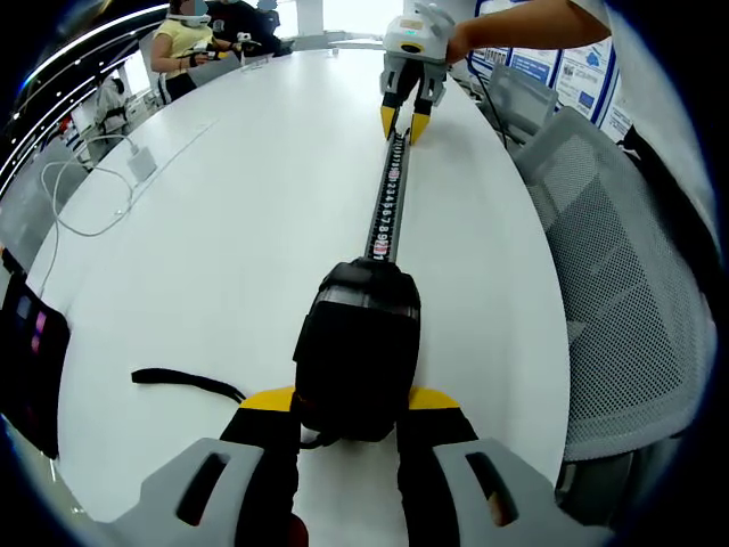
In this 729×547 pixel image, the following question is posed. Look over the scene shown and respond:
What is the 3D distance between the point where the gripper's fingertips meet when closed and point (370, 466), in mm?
63

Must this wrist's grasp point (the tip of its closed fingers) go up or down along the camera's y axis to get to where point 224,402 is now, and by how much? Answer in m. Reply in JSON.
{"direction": "down", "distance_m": 0.033}

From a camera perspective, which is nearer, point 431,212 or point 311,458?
point 311,458

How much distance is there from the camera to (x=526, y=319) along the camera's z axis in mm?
176

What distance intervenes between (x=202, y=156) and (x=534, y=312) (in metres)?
0.494

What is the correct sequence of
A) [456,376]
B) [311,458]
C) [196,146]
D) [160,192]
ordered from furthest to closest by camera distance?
[196,146] → [160,192] → [456,376] → [311,458]

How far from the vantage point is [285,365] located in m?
0.157

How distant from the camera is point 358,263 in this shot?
93 millimetres

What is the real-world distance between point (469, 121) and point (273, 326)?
20.17 inches

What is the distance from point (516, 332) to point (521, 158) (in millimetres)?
303

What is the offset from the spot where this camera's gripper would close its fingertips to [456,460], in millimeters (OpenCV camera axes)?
(26, -3, -63)

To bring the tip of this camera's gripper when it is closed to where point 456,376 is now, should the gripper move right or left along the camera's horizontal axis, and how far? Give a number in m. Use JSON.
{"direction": "right", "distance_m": 0.068}

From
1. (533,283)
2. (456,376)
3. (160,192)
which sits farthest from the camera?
(160,192)

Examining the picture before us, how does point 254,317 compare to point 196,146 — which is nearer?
point 254,317

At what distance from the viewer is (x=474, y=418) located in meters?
0.139

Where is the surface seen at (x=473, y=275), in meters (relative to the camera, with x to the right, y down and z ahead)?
(0.102, -0.001, 0.197)

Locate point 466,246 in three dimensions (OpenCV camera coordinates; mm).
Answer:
(103, -28, 212)

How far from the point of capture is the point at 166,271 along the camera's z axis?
19.0 cm

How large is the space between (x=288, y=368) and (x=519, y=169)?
1.405 feet

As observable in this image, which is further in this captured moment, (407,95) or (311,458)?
(407,95)

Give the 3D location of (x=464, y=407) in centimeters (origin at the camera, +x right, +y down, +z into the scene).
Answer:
(7.7, 9.5, 14.3)

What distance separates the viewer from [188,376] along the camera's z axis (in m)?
0.139

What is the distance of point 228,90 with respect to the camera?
21.36 inches

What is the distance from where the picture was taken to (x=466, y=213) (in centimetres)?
23.5

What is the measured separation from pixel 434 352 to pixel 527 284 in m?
0.125

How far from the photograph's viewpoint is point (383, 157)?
0.281 meters

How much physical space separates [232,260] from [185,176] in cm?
21.6
